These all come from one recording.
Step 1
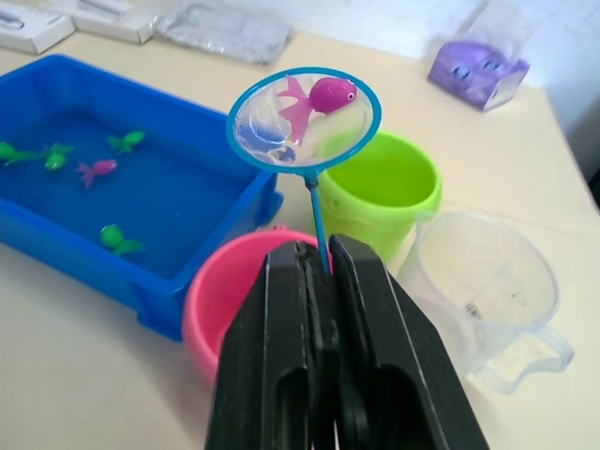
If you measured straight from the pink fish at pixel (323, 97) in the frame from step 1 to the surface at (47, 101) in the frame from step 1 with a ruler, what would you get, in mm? 353 millimeters
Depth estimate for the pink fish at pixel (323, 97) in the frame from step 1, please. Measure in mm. 182 millimeters
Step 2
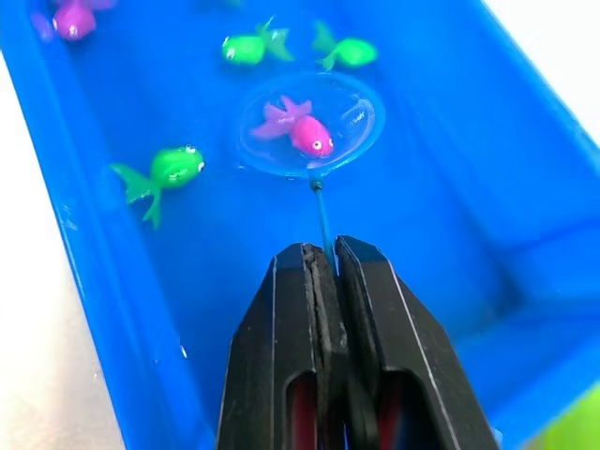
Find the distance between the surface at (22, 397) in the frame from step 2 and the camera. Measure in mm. 135 millimeters
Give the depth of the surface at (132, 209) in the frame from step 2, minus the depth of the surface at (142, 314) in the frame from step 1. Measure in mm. -100 millimeters
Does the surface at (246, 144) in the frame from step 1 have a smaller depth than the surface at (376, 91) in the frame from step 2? yes
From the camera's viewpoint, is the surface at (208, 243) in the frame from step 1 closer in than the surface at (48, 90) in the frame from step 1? yes
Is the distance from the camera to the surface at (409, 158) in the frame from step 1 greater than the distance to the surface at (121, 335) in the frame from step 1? yes
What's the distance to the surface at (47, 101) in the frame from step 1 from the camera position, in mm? 384 millimeters
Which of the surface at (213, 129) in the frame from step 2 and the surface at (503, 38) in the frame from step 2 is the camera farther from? the surface at (213, 129) in the frame from step 2
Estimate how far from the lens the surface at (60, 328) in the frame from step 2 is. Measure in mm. 144 millimeters
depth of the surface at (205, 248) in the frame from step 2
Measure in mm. 160 millimeters
